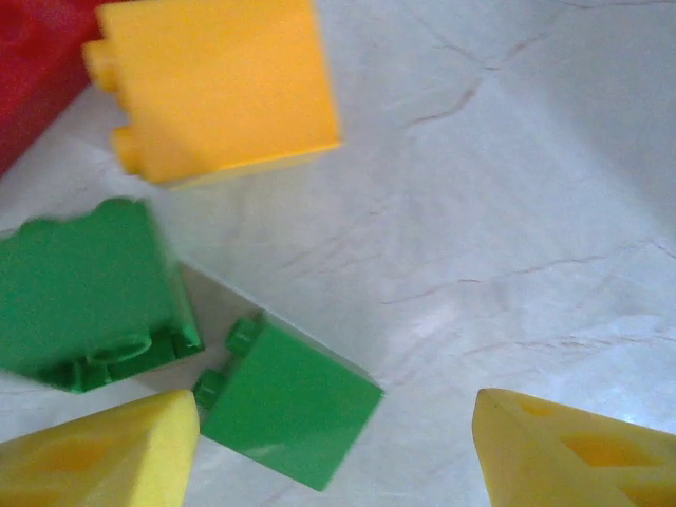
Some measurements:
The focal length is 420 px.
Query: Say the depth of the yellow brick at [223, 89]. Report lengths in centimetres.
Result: The depth is 7.7 centimetres.
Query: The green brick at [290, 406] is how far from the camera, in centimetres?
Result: That's 10.3 centimetres.
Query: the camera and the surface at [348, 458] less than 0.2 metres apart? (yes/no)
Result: Yes.
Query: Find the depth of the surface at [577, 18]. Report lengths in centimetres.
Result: That's 13.2 centimetres.
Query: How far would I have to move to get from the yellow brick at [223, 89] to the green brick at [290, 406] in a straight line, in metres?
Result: 0.074 metres
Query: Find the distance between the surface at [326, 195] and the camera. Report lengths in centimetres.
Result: That's 11.7 centimetres.
